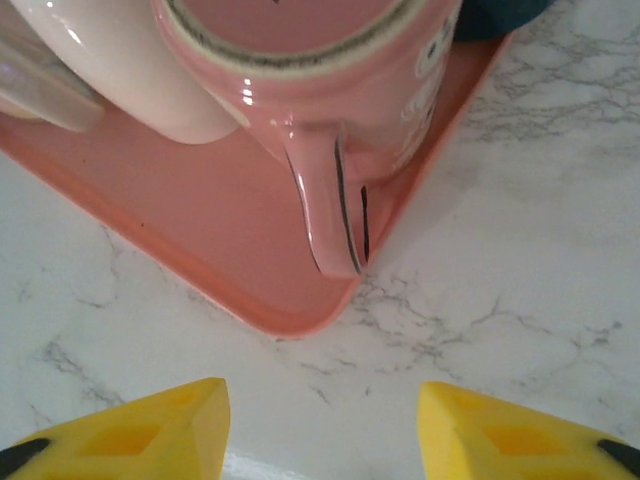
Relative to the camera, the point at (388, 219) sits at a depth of 20.2 centimeters.
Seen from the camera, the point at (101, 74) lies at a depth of 15.9 centimeters.
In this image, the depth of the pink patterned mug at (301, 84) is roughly 9.5 centimeters.
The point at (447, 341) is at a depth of 19.7 centimeters.
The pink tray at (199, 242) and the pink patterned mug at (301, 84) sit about 14.6 centimeters from each other.
